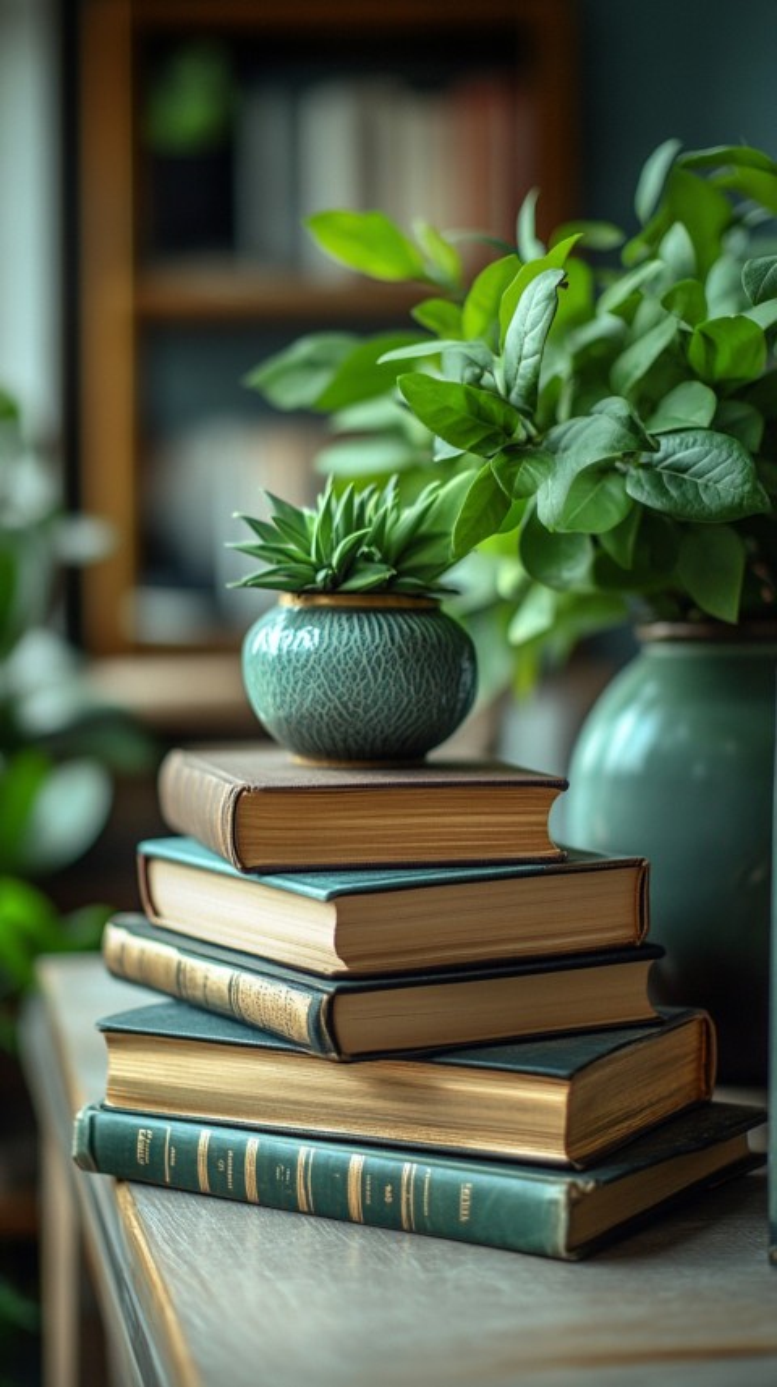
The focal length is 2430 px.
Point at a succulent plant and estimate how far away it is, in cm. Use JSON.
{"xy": [355, 541], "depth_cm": 94.1}
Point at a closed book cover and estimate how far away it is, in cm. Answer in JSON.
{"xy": [428, 1180], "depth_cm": 84.8}
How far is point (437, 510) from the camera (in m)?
0.957
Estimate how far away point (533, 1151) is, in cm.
84.5
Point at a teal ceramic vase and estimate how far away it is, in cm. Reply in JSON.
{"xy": [358, 675], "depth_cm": 93.7}
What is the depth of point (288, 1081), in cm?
89.6
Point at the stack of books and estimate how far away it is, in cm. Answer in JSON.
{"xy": [400, 1010], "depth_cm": 87.6}
